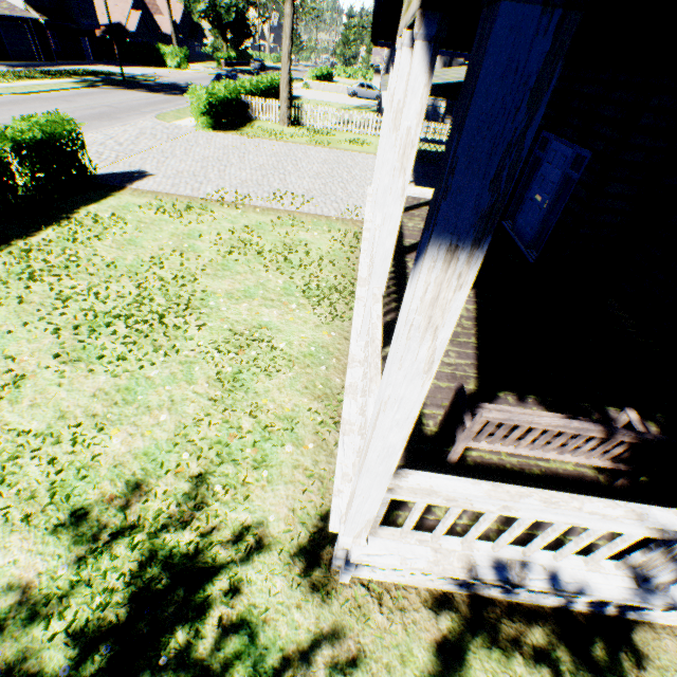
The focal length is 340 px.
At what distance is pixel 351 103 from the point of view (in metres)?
37.1

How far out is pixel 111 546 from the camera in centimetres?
351

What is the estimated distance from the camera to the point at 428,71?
9.14ft

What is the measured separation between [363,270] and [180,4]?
81.5 m

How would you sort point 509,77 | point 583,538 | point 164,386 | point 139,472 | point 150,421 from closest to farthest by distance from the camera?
1. point 509,77
2. point 583,538
3. point 139,472
4. point 150,421
5. point 164,386

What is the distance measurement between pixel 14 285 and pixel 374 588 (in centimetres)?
838

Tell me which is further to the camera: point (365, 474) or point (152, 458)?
point (152, 458)

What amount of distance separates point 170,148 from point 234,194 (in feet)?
21.3

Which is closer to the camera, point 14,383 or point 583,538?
point 583,538

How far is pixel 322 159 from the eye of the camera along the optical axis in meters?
17.0

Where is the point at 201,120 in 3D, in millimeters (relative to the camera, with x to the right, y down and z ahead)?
(-7455, -11888, 18422)

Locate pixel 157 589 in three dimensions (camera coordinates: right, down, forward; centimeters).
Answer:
(-178, 247, 333)

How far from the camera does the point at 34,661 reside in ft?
9.43

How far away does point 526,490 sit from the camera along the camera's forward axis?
2.28 m

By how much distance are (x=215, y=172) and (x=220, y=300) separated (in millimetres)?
9017

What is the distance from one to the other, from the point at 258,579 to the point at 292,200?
11.3 meters

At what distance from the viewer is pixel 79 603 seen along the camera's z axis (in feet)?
10.4

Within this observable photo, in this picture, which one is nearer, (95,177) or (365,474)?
(365,474)

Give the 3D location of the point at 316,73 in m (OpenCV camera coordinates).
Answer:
(-2.87, -35.10, 44.84)

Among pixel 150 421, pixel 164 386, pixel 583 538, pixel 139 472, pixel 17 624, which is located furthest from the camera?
pixel 164 386

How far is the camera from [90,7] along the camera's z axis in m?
39.6

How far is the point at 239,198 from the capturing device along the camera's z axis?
38.2ft

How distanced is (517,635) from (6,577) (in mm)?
5030
